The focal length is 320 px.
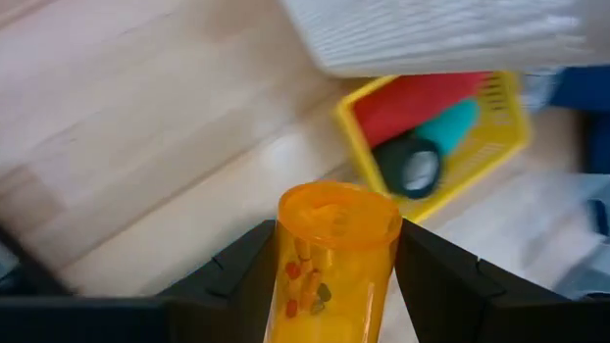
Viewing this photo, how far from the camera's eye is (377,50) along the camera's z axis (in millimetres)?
159

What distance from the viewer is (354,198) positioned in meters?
0.105

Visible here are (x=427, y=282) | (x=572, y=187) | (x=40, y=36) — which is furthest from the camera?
(x=572, y=187)

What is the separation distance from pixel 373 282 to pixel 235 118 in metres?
0.187

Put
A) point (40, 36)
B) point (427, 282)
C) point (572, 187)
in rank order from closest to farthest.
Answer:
point (427, 282), point (40, 36), point (572, 187)

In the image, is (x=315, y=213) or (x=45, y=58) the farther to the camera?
(x=45, y=58)

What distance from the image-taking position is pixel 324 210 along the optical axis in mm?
98

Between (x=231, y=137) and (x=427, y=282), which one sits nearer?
(x=427, y=282)

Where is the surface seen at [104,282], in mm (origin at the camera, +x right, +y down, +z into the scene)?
(-148, 82, 232)

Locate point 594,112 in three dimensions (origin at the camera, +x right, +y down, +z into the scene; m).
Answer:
(0.329, -0.067, 0.354)

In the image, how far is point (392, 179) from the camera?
0.779ft

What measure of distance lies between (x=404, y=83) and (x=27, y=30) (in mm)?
245

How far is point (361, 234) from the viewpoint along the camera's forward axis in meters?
0.087

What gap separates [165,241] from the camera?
0.787ft

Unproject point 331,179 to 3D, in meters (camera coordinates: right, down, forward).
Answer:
(0.024, 0.007, 0.278)

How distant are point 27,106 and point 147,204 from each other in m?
0.095

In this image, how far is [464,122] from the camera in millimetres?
254

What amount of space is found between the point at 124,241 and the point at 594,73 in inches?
16.95

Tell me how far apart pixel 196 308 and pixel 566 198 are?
0.484 m

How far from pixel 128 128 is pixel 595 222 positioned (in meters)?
0.553

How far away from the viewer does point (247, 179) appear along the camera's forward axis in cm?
25.5

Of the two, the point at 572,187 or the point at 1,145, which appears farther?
the point at 572,187

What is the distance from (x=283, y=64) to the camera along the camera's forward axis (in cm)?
25.0
